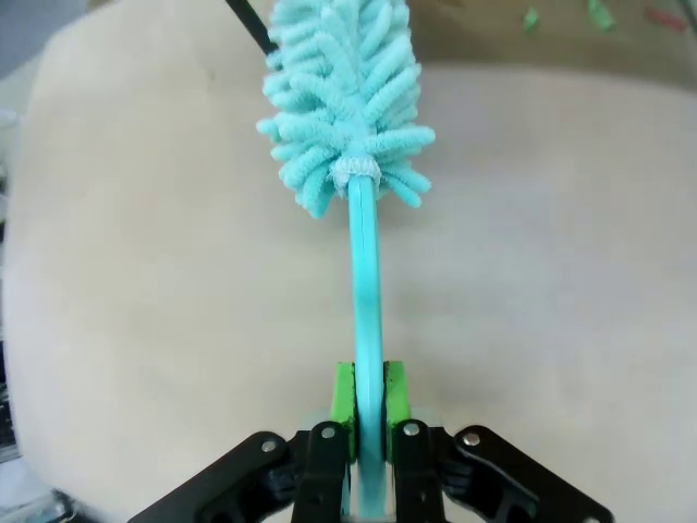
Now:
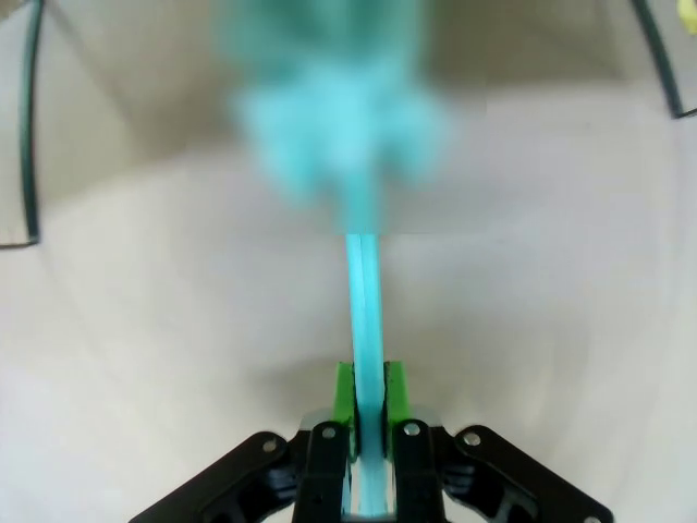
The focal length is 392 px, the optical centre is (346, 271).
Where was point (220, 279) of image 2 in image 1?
[477, 141]
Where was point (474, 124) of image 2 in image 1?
[624, 92]
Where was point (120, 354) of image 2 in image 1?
hidden
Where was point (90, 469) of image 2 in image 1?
[278, 302]
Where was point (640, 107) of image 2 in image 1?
out of view
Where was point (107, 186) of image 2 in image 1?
hidden
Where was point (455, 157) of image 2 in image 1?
[616, 106]
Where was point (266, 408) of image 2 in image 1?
[494, 237]
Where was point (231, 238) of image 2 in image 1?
[488, 117]
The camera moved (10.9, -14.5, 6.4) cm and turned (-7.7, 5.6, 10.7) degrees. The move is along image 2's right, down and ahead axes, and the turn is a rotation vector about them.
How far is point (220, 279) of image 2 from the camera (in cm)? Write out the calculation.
Same point in image 1: (477, 141)
Lens distortion: too large to triangulate
Depth ≈ 18.8 cm
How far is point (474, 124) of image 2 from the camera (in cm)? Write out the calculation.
Same point in image 1: (624, 92)
Lens distortion: too large to triangulate
Depth ≈ 16.8 cm
